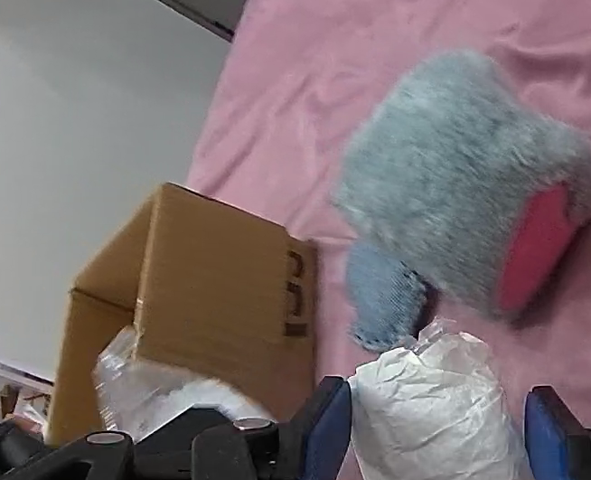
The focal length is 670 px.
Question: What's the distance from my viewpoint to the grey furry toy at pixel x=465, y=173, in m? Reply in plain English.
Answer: From the lens, the grey furry toy at pixel x=465, y=173 is about 0.176 meters away.

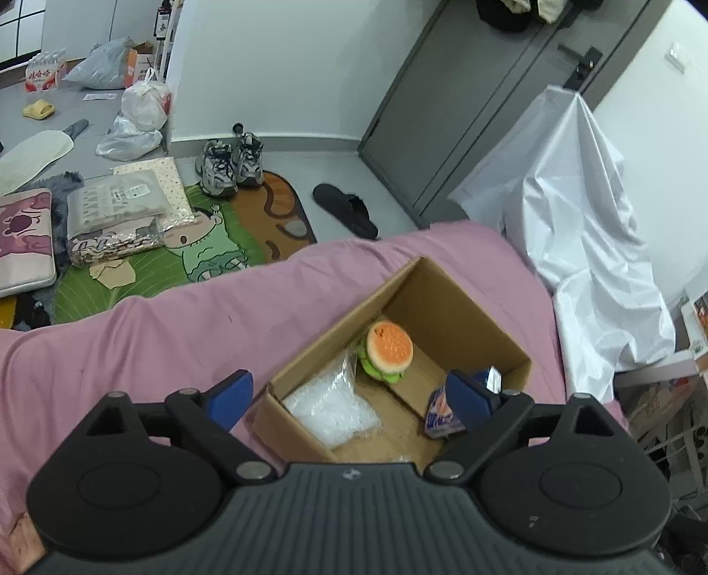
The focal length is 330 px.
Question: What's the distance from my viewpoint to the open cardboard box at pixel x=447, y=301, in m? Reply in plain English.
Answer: From the lens, the open cardboard box at pixel x=447, y=301 is about 0.308 meters away.

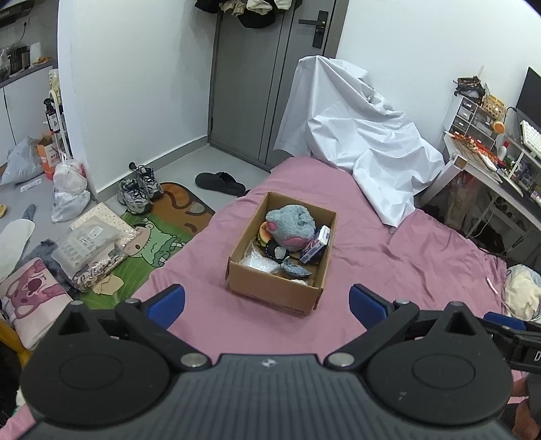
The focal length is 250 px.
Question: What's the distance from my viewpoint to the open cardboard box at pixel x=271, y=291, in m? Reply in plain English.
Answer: From the lens, the open cardboard box at pixel x=271, y=291 is about 0.399 meters away.

